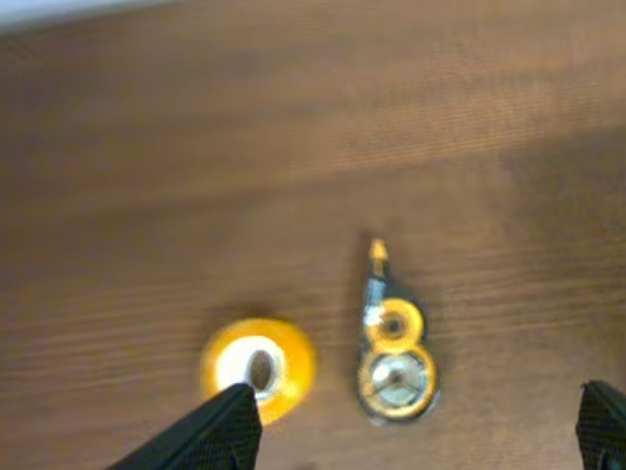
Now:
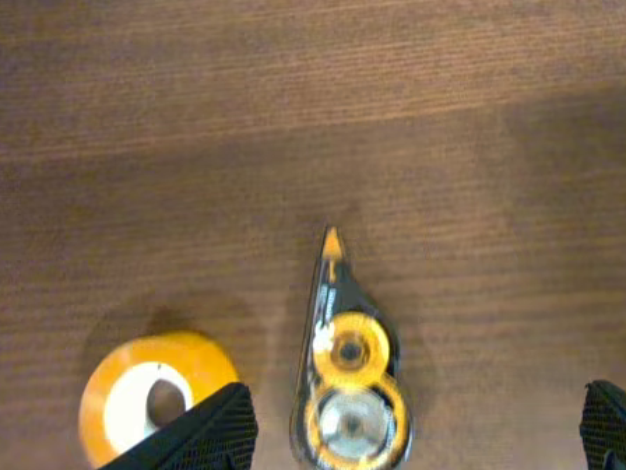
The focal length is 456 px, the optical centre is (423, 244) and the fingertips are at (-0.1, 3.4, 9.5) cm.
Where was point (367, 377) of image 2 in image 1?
[406, 344]
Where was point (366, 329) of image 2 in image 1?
[404, 310]
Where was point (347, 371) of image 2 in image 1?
[391, 340]
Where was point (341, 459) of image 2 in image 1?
[388, 404]
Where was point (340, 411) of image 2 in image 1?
[386, 369]
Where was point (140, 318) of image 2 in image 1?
[240, 307]
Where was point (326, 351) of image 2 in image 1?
[376, 325]
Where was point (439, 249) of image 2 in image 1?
[455, 252]
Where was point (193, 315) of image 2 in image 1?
[278, 305]
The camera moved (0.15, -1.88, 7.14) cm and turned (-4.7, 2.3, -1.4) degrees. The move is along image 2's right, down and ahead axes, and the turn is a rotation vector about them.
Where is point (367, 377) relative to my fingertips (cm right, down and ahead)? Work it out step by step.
In image 1: (406, 344)
Lens distortion: small
Without the rotation = (406, 344) rotated by (4.7, -2.3, 1.4) degrees = (386, 305)
Disparity in y = 305 - 377 = -72 px
Pixels from centre = 305 - 244 = 61 px
Depth = (focal length * move down - pixels from centre * move ahead) / disparity = (456 * (-1.88) - 61 * 7.14) / (-72) = (-857.28 - 435.54) / (-72) = -1292.82 / (-72) = 18.0 cm
Right of the camera = (x - centre x) * depth / focal length = (367 - 423) * 18.0 / 456 = -2.2 cm
Down from the camera = (y - centre y) * depth / focal length = (377 - 244) * 18.0 / 456 = 5.2 cm
From the fingertips = (right, down, depth) - fingertips = (-2.2, 5.2, 18.0) - (-0.1, 3.4, 9.5) = (-2.1, 1.8, 8.5) cm
Between the fingers? no
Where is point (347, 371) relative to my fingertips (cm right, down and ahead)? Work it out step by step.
In image 1: (391, 340)
Lens distortion: small
Without the rotation = (391, 340) rotated by (4.7, -2.3, 1.4) degrees = (371, 301)
Disparity in y = 301 - 371 = -70 px
Pixels from centre = 301 - 244 = 57 px
Depth = (focal length * move down - pixels from centre * move ahead) / disparity = (456 * (-1.88) - 57 * 7.14) / (-70) = (-857.28 - 406.98) / (-70) = -1264.26 / (-70) = 18.1 cm
Right of the camera = (x - centre x) * depth / focal length = (347 - 423) * 18.1 / 456 = -3.0 cm
Down from the camera = (y - centre y) * depth / focal length = (371 - 244) * 18.1 / 456 = 5.0 cm
From the fingertips = (right, down, depth) - fingertips = (-3.0, 5.0, 18.1) - (-0.1, 3.4, 9.5) = (-2.9, 1.6, 8.6) cm
Between the fingers? no
